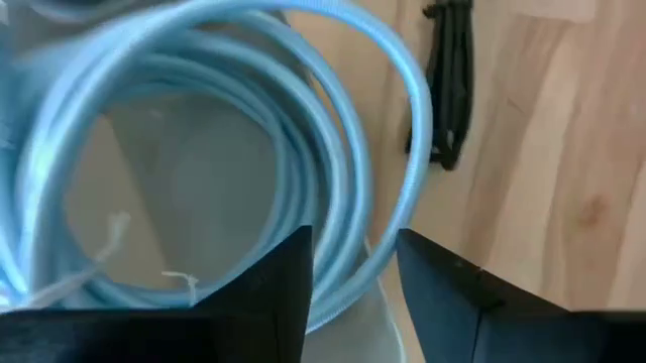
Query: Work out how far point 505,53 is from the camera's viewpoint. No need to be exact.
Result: 18 centimetres
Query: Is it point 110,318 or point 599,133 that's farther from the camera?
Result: Point 599,133
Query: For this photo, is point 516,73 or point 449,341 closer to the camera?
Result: Point 449,341
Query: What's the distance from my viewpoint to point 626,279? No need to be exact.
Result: 18 centimetres
